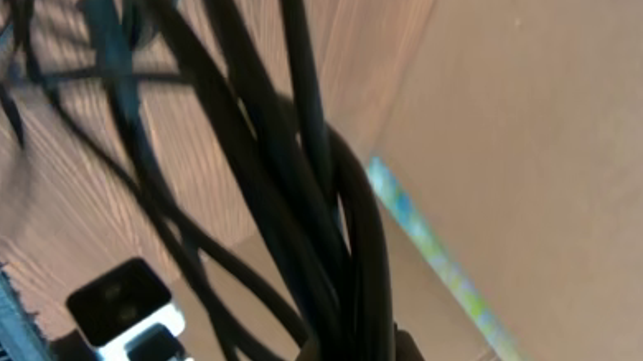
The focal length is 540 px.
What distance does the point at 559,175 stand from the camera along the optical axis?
630 millimetres

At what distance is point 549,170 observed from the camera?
642mm

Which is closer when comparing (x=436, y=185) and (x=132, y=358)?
(x=132, y=358)

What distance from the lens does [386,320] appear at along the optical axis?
8.0 cm

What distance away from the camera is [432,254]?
1.03m

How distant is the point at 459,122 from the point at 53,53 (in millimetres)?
533

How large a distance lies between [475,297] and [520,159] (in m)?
0.38

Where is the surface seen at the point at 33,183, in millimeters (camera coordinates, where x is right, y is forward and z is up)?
(-259, 510, -3)

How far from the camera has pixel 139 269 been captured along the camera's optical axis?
0.917ft

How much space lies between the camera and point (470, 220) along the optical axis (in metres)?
0.86

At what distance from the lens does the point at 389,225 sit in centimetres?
105.7

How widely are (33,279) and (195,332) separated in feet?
1.08

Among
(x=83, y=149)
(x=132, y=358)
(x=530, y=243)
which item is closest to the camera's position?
(x=132, y=358)

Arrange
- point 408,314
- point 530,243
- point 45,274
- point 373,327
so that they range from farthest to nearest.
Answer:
point 408,314
point 530,243
point 45,274
point 373,327

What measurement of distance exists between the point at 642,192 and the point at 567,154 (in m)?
0.09

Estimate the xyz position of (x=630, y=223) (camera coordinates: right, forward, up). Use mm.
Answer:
(345, 569, -48)

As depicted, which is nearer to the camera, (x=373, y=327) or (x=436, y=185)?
(x=373, y=327)

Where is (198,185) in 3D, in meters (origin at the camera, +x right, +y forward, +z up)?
(-0.155, 0.703, -0.006)

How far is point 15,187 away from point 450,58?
51.7cm

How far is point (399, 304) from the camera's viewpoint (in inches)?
38.75

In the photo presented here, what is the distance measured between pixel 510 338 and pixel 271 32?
2.331 ft

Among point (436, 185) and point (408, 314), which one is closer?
point (436, 185)

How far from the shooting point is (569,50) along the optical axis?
53.3 centimetres
